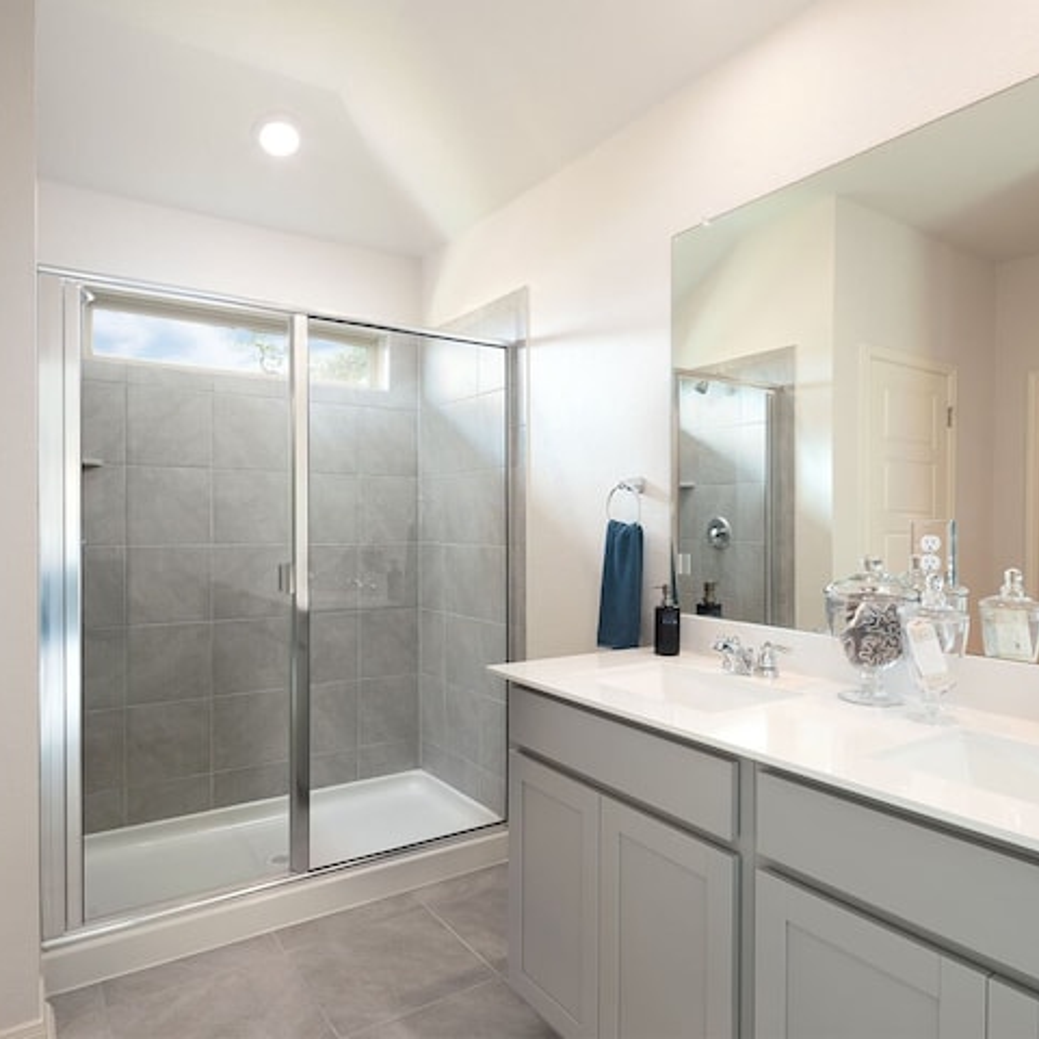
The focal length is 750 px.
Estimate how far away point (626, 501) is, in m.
2.39
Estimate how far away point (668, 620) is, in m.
2.17
